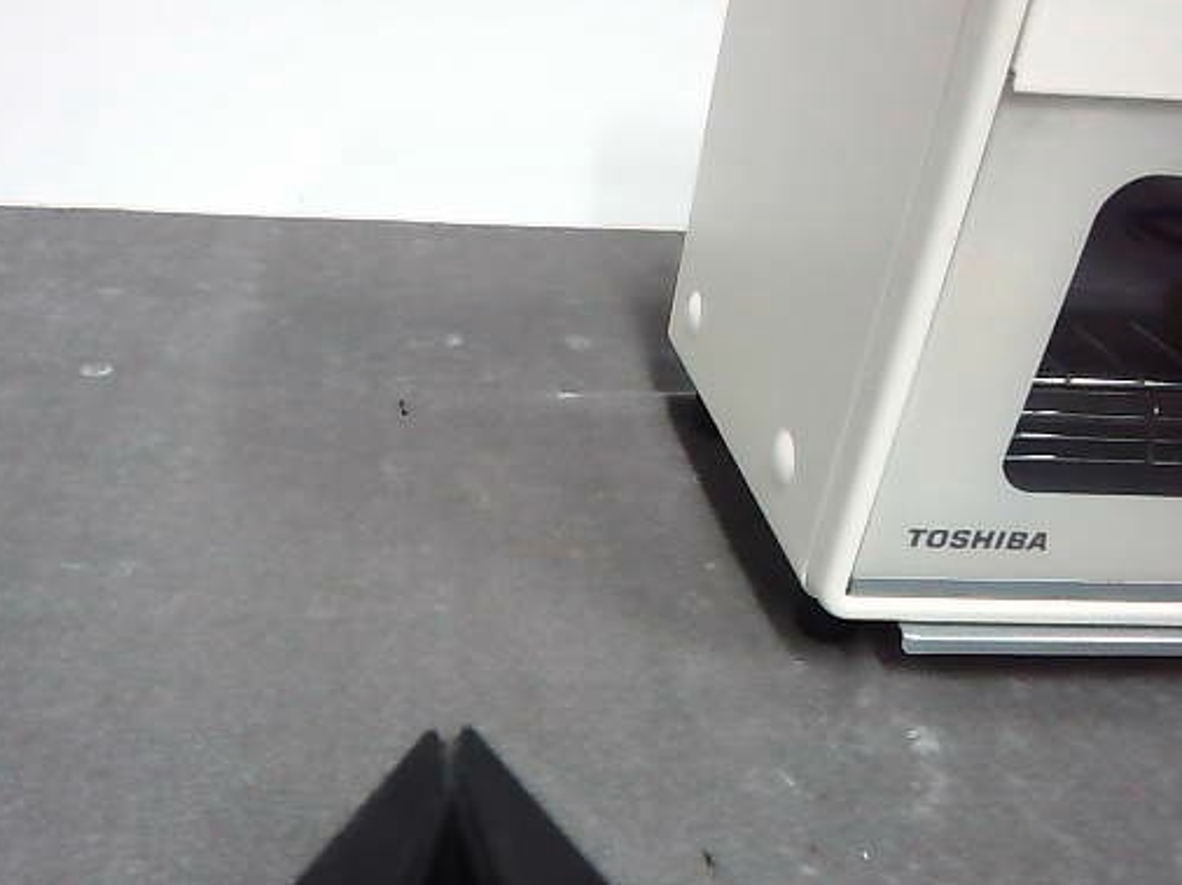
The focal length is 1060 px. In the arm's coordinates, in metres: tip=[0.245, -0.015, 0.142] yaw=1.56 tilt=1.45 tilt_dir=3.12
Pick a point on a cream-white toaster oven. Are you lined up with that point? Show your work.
Cream-white toaster oven: at (926, 328)
Going straight down, the gripper lands: below the image
Error right in the image ~ 0.120 m
Error up in the image ~ 0.165 m
Image right, in the arm's axes = (cos(yaw), sin(yaw)) = (cos(1.56), sin(1.56)) = (0.011, 1.000)
Image up, in the arm's axes = (-sin(yaw), cos(yaw)) = (-1.000, 0.011)
Move = error right * image right + error up * image up = 0.120 * (0.011, 1.000) + 0.165 * (-1.000, 0.011) = (-0.164, 0.122) m
Goal = tip + move = (0.245, -0.015) + (-0.164, 0.122) = (0.081, 0.107) m
Length of the move = sqrt((-0.164)**2 + 0.122**2) = 0.204 m
Lined up (within 0.02 m)? 0.204 >= 0.02, so no
